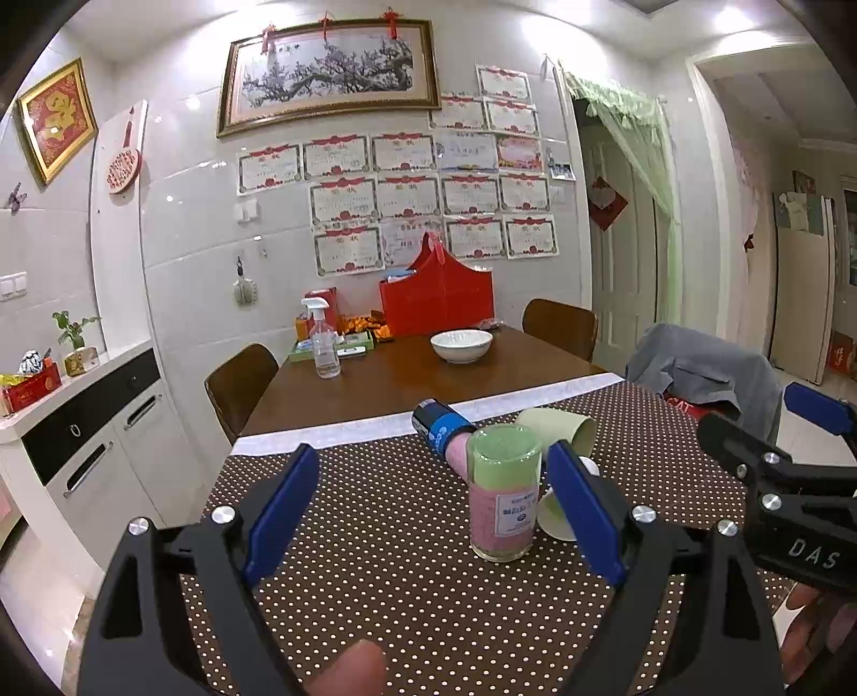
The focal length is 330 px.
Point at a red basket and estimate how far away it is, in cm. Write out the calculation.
Position in the image: (448, 295)
Edges: (380, 293), (490, 271)
Apparent size = sqrt((490 - 380)**2 + (293 - 271)**2) = 112 px
Physical size ~ 41.2 cm
Distance = focal length * physical size / apparent size = 330 * 41.2 / 112 = 121.4 cm
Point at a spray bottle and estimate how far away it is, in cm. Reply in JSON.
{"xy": [322, 334], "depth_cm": 84.8}
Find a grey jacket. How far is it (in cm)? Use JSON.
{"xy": [703, 368], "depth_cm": 62.6}
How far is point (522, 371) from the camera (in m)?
0.781
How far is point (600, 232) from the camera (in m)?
2.119
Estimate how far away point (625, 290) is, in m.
2.100
